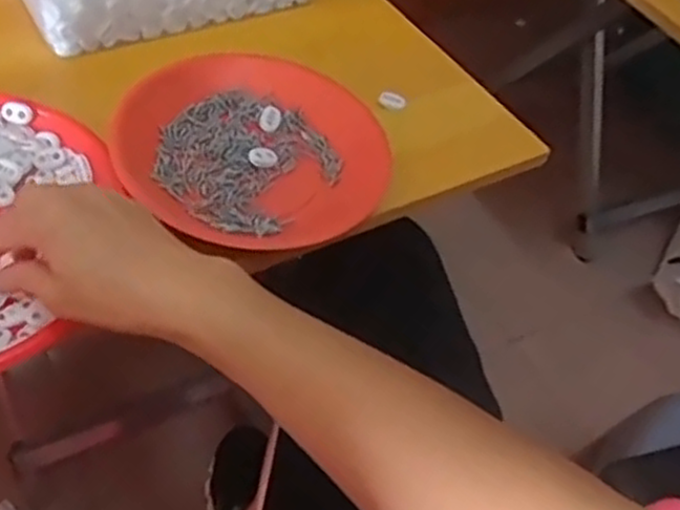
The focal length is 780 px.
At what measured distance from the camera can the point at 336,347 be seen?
384 millimetres

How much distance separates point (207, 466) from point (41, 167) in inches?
19.96

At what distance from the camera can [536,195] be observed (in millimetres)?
1191

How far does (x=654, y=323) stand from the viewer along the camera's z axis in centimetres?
119.6

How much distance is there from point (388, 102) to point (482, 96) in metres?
0.085

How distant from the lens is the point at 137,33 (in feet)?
2.038

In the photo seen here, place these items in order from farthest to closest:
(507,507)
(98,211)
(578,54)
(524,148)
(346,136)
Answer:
1. (578,54)
2. (524,148)
3. (346,136)
4. (98,211)
5. (507,507)

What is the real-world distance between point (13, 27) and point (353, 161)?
0.330 metres

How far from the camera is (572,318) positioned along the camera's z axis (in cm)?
120.0

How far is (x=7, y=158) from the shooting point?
510 millimetres

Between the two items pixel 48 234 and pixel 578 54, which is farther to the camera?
pixel 578 54

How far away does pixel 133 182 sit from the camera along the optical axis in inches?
19.70

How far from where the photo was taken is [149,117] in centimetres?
54.8

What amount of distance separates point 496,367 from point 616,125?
534mm

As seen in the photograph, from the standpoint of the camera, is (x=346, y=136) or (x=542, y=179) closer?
(x=346, y=136)

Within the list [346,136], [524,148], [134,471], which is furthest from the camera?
[134,471]

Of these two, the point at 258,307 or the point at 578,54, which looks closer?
the point at 258,307

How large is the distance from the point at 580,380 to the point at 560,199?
0.260 metres

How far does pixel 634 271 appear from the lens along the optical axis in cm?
120.5

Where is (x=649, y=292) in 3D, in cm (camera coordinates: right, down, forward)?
(43.5, 5.1, 119.7)

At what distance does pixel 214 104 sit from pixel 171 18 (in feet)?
0.345

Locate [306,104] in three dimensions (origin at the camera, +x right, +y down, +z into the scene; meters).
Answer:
(-0.027, -0.118, 0.606)

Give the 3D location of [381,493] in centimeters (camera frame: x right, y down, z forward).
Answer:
(1.7, 10.9, 36.9)
